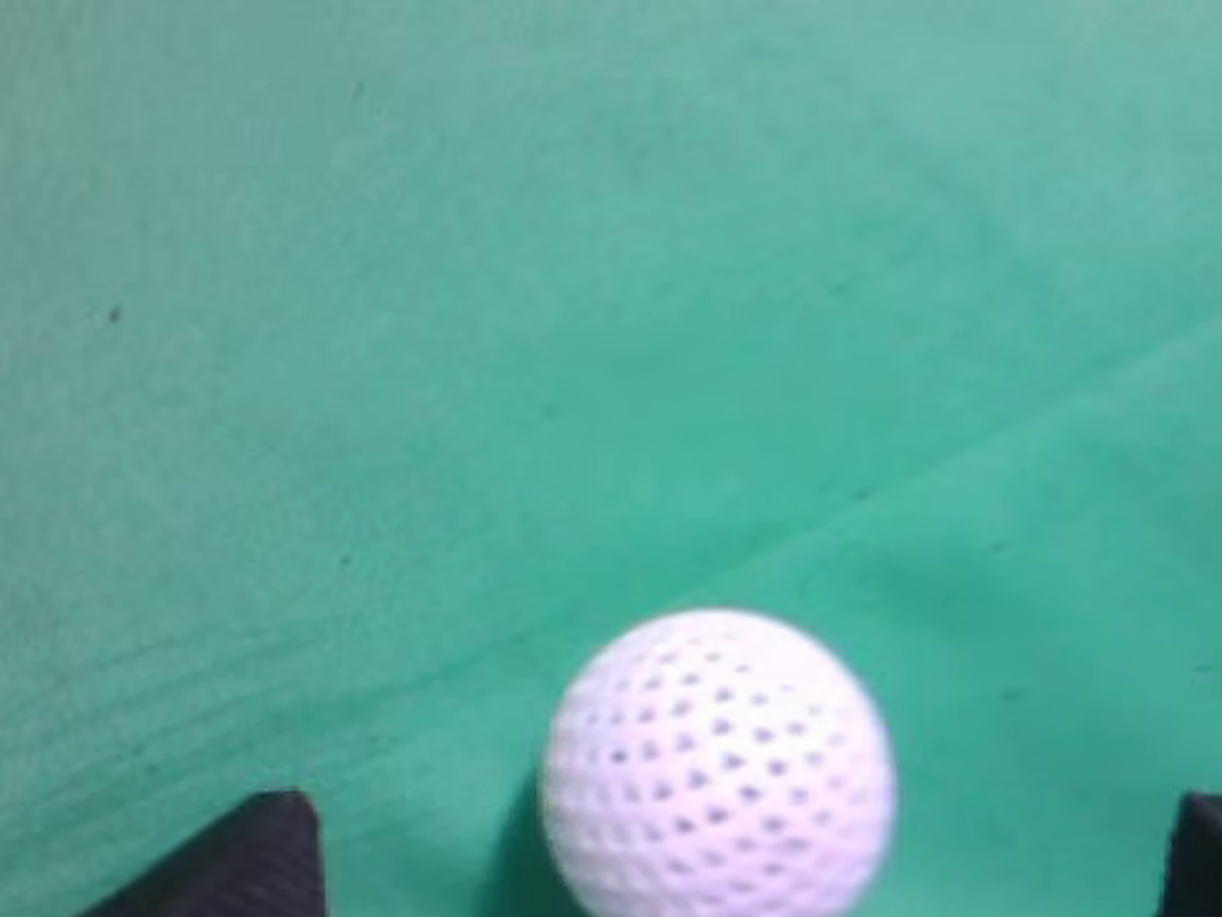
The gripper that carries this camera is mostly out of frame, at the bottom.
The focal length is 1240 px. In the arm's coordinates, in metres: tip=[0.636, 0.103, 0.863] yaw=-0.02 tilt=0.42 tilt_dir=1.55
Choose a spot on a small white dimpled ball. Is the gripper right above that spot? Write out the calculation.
Small white dimpled ball: at (719, 769)
Where the gripper would land: (750, 877)
Gap right in the image ≈ -0.003 m
Gap up in the image ≈ 0.011 m
Image right, in the arm's axes = (cos(yaw), sin(yaw)) = (cos(-0.02), sin(-0.02)) = (1.000, -0.020)
Image up, in the arm's axes = (-sin(yaw), cos(yaw)) = (0.020, 1.000)
Move = gap right · image right + gap up · image up = -0.003 · (1.000, -0.020) + 0.011 · (0.020, 1.000) = (-0.003, 0.011) m
Target = tip + move = (0.636, 0.103) + (-0.003, 0.011) = (0.633, 0.114) m
Distance to move = √((-0.003)² + 0.011²) = 0.011 m
Lined up (within 0.02 m)? 0.011 < 0.02, so yes
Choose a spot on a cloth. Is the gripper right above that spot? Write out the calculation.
Cloth: at (1062, 353)
Where the gripper would land: (750, 877)
Gap right in the image ≈ 0.043 m
Gap up in the image ≈ 0.063 m
Image right, in the arm's axes = (cos(yaw), sin(yaw)) = (cos(-0.02), sin(-0.02)) = (1.000, -0.020)
Image up, in the arm's axes = (-sin(yaw), cos(yaw)) = (0.020, 1.000)
Move = gap right · image right + gap up · image up = 0.043 · (1.000, -0.020) + 0.063 · (0.020, 1.000) = (0.044, 0.062) m
Target = tip + move = (0.636, 0.103) + (0.044, 0.062) = (0.680, 0.165) m
Distance to move = √(0.044² + 0.062²) = 0.076 m
Lined up (within 0.02 m)? 0.076 ≥ 0.02, so no
